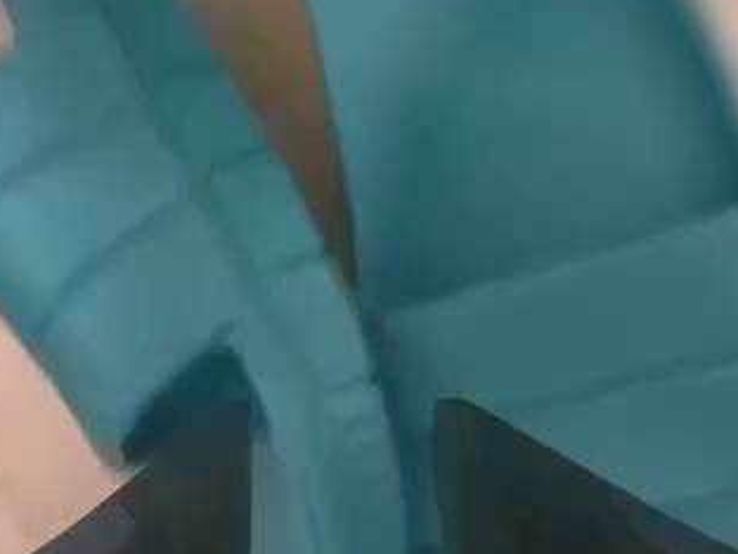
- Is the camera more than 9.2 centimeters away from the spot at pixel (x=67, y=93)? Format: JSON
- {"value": true}
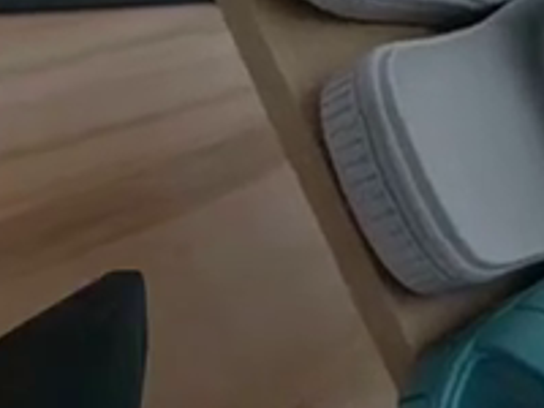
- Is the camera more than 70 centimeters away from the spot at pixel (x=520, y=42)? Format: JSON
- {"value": false}
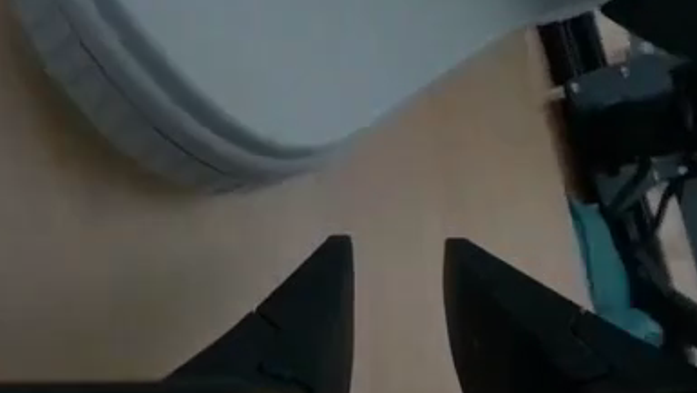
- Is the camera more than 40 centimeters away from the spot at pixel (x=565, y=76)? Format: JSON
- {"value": true}
